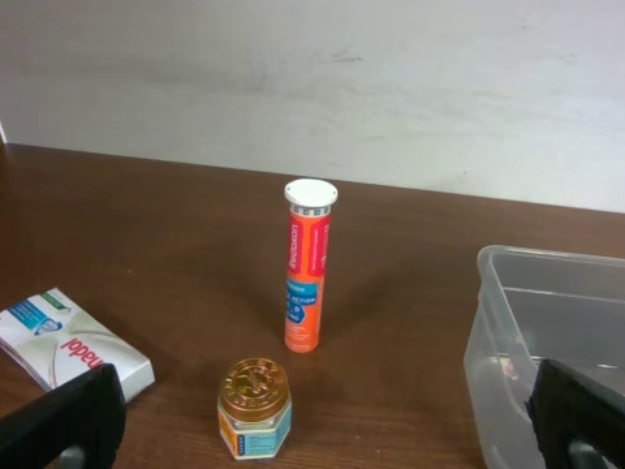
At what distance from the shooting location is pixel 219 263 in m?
0.43

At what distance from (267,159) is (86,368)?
41.7 centimetres

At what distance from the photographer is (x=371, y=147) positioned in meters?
0.61

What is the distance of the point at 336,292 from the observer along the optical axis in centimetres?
40.4

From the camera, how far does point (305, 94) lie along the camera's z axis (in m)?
0.58

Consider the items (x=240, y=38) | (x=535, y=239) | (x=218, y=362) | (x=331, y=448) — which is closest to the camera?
(x=331, y=448)

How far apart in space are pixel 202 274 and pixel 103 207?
0.632 ft

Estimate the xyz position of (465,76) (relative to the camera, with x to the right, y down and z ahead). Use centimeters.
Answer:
(20.0, -20.6, 54.1)

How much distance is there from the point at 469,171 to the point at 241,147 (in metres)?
0.34

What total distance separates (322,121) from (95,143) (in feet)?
1.16

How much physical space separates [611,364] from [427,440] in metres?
0.18

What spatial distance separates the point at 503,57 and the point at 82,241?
541 millimetres

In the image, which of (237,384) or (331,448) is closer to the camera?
(237,384)

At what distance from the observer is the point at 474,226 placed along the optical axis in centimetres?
53.6

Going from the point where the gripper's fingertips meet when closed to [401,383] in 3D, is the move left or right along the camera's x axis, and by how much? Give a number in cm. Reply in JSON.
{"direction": "right", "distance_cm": 6.3}

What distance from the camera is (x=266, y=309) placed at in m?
0.38

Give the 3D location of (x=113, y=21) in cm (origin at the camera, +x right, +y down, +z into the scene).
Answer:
(-26.5, -28.4, 57.4)

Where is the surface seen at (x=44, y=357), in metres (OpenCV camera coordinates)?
(-0.176, 0.081, 0.284)

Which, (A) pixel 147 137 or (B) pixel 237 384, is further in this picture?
(A) pixel 147 137

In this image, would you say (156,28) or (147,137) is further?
(147,137)

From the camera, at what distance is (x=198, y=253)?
449 mm

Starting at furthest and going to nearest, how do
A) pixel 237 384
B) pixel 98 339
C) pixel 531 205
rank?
1. pixel 531 205
2. pixel 98 339
3. pixel 237 384

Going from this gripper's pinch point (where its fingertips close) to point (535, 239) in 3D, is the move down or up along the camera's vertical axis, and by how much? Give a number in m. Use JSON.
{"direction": "up", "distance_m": 0.028}

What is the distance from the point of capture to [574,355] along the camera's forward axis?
0.33m

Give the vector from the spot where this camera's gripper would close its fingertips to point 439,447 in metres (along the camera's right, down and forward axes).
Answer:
(0.079, 0.105, 0.174)

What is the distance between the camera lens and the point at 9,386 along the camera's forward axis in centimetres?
29.5

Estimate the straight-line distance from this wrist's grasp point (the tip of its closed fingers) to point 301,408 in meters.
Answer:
0.21
